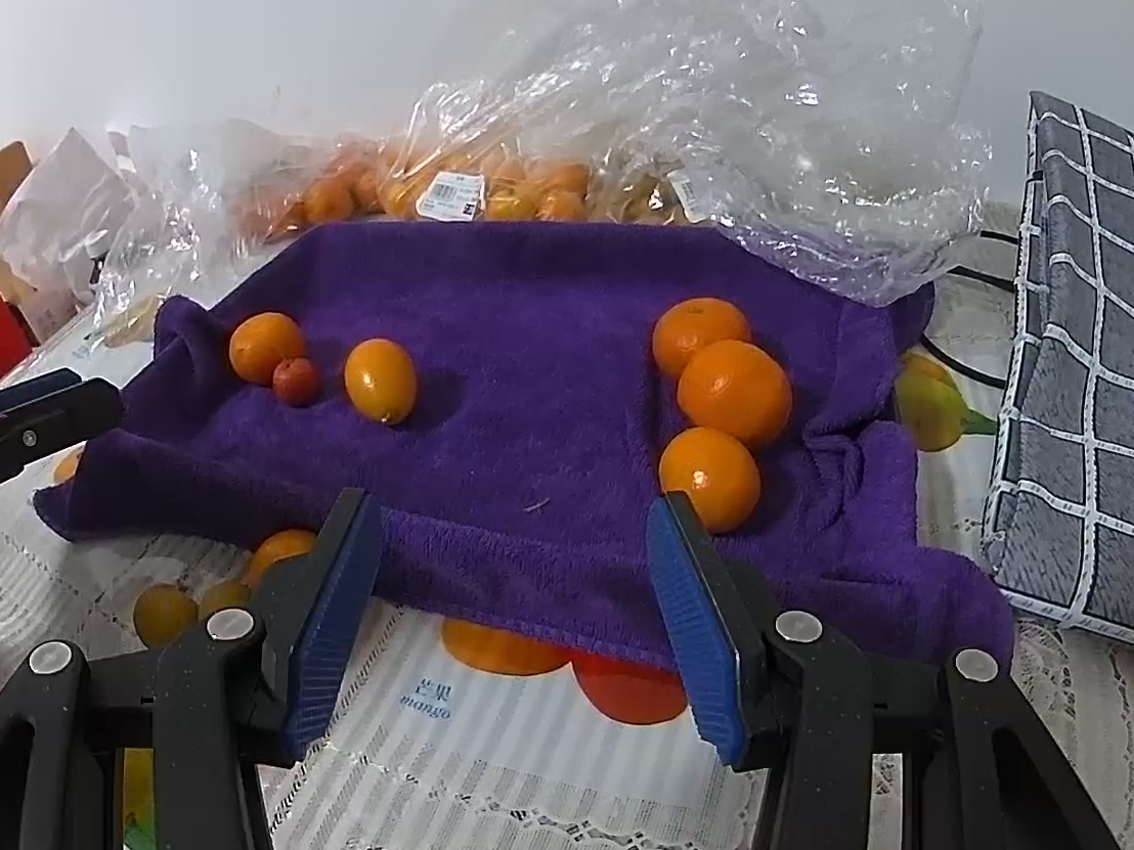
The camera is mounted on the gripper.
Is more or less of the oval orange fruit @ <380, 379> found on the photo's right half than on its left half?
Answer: Less
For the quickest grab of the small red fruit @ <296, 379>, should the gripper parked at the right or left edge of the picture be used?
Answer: Left
